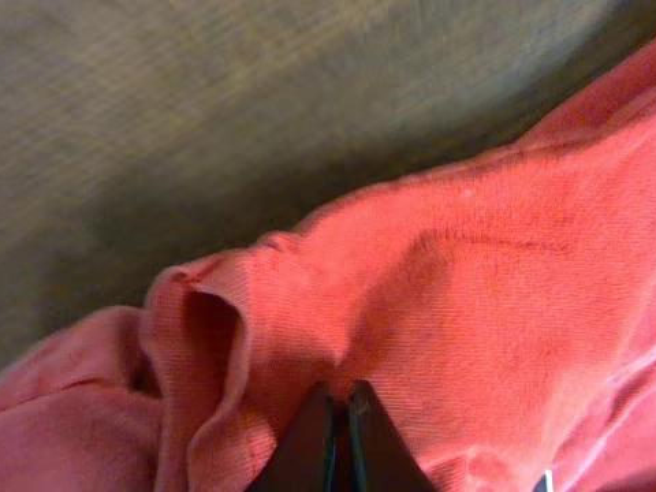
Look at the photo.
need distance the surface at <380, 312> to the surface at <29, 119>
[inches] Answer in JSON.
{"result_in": 4.0}
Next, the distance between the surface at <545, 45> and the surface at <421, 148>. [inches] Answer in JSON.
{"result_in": 1.5}
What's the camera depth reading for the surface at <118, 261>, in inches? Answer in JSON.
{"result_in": 4.9}
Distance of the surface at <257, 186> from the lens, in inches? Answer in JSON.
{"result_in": 4.6}
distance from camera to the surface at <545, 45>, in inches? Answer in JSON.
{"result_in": 4.2}
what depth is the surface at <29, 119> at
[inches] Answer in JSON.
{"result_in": 4.6}
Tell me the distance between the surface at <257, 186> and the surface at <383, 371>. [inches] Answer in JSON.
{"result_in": 2.2}
